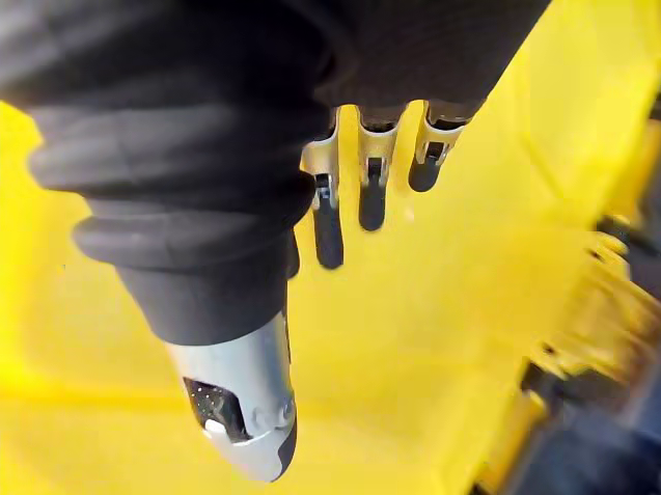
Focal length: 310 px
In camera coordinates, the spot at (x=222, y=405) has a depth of 69mm.
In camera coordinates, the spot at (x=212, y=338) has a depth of 64mm.
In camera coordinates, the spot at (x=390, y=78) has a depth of 77mm.
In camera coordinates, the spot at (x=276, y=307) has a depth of 70mm.
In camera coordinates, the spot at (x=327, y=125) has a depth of 66mm.
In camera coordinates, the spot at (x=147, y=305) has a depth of 62mm.
